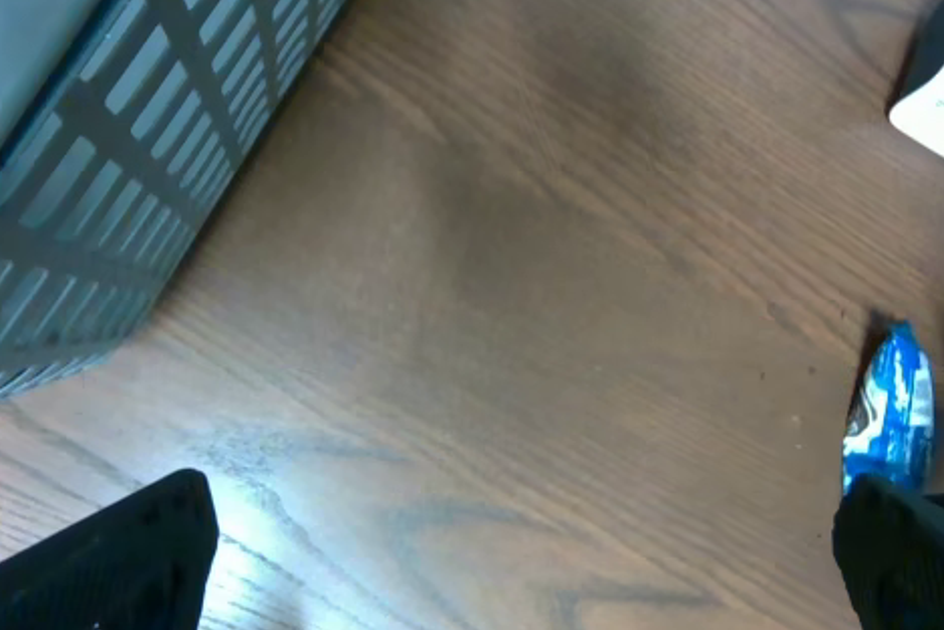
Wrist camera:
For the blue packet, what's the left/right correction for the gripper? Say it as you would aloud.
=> Right twenty-five centimetres.
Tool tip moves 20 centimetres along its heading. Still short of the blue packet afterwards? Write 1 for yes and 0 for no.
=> 1
